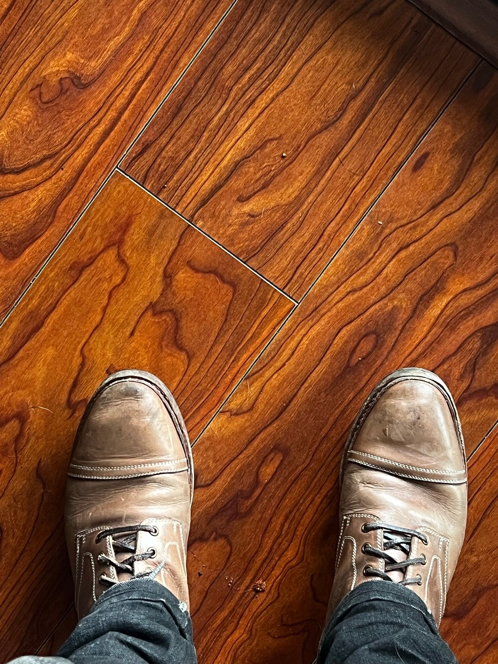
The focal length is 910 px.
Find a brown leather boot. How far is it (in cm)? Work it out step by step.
Location: (402, 490)
Opposite edges: (396, 582), (414, 368)
Size in pixels = √((414 - 396)² + (582 - 368)²) = 215 px
Physical size ≈ 18.8 cm
Distance = focal length · physical size / size in pixels = 910 · 18.8 / 215 = 79.6 cm
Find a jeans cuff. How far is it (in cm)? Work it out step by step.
Location: (384, 595)
Opposite edges: (342, 600), (424, 603)
Size in pixels = √((424 - 342)² + (603 - 600)²) = 82 px
Physical size ≈ 6.8 cm
Distance = focal length · physical size / size in pixels = 910 · 6.8 / 82 = 75.5 cm
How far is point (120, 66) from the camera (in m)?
0.817
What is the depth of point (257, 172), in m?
0.815
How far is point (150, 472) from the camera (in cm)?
80.3
